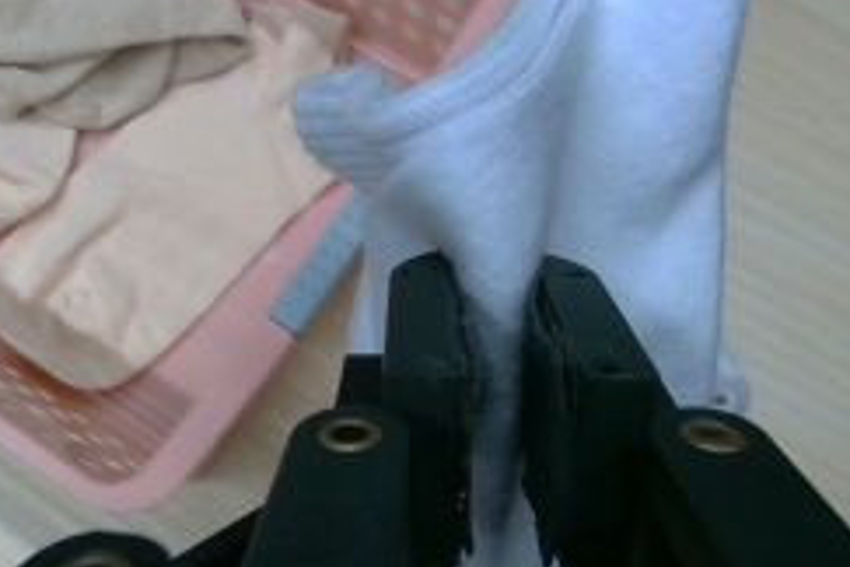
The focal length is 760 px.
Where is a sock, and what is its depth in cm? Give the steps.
Position in the image: (110, 271)
Opposite edges: (26, 351), (333, 59)
Size in the image = √((333 - 26)² + (351 - 59)²) = 424 px
True size ≈ 16.3 cm
Depth = focal length · true size / size in the image = 760 · 16.3 / 424 = 29.2 cm
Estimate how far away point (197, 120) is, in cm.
31.3
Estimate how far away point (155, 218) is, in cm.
29.9
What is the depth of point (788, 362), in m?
0.296
